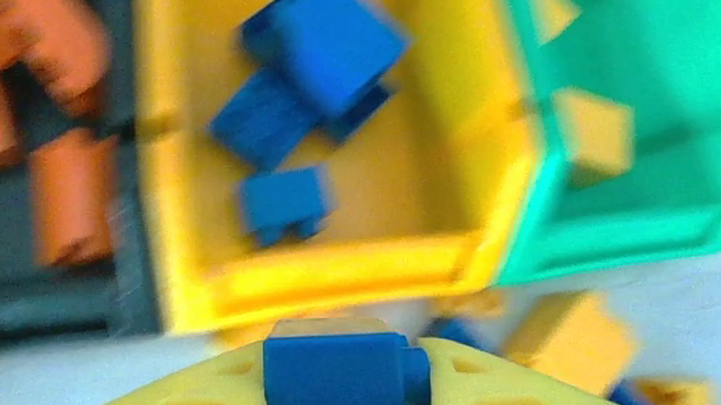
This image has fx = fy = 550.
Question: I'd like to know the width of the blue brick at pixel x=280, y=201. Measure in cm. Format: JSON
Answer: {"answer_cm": 2.0}

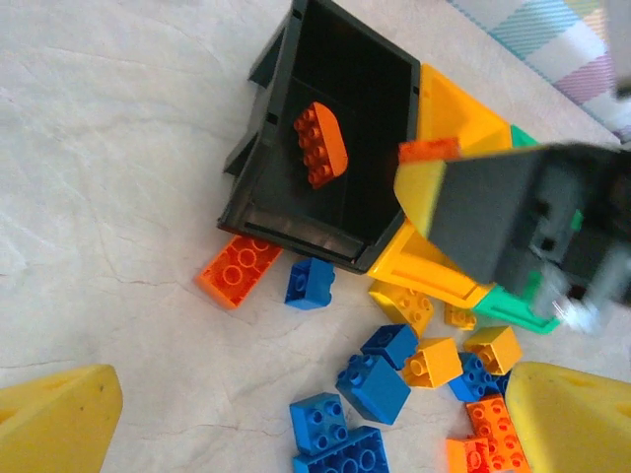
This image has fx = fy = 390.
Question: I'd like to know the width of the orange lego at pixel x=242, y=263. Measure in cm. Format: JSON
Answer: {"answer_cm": 3.1}

